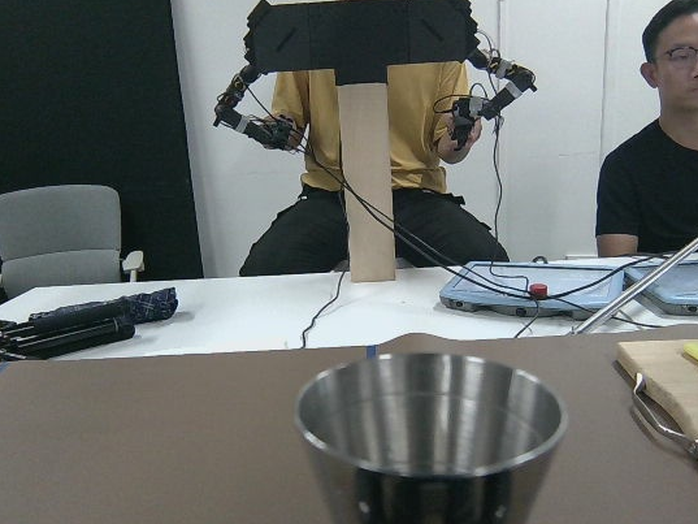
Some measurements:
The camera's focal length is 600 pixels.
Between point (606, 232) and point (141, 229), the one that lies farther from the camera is point (141, 229).
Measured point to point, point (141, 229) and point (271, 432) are 2.08 meters apart.
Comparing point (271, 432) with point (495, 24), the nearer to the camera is point (271, 432).
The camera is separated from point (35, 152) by 2.34 meters.
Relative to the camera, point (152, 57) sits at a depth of 2.27 meters.
